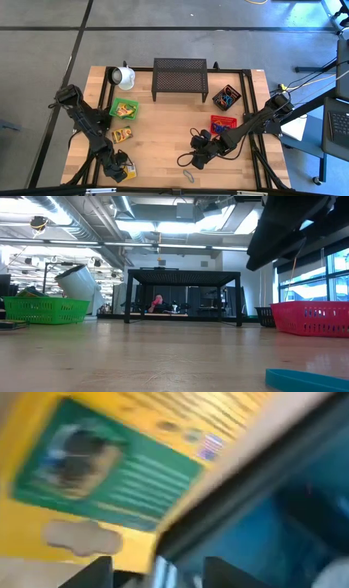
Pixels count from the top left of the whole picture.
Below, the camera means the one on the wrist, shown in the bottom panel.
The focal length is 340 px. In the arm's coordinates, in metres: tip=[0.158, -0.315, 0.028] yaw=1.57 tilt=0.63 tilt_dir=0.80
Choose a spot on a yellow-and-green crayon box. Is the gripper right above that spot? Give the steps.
Yellow-and-green crayon box: pixel (123, 438)
Going straight down, the gripper lands at: (116, 516)
Offset right in the image ≈ 0.003 m
Offset up in the image ≈ 0.034 m
Image right, in the arm's axes = (cos(yaw), sin(yaw)) = (cos(1.57), sin(1.57)) = (0.001, 1.000)
Image up, in the arm's axes = (-sin(yaw), cos(yaw)) = (-1.000, 0.001)
Move = offset right · image right + offset up · image up = 0.003 · (0.001, 1.000) + 0.034 · (-1.000, 0.001) = (-0.034, 0.003) m
New position = tip + move = (0.158, -0.315) + (-0.034, 0.003) = (0.124, -0.312) m
Distance to move = √((-0.034)² + 0.003²) = 0.034 m
Lined up (within 0.02 m)? 0.034 ≥ 0.02, so no
